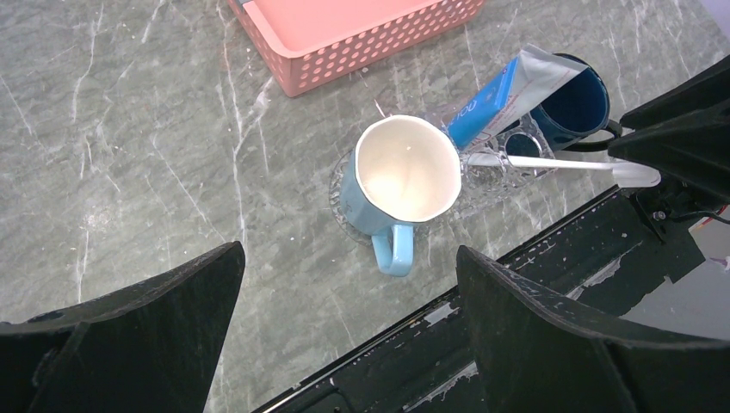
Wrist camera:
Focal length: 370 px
The dark blue mug sits 37 centimetres from the gripper's fingertips.
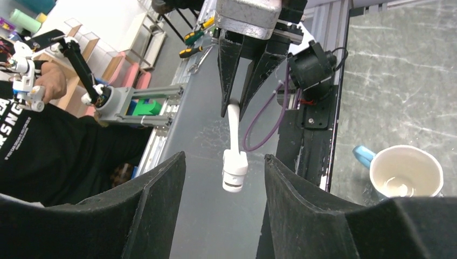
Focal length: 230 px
The slim handle near column 364, row 155 sits 30 centimetres from the gripper's fingertips.
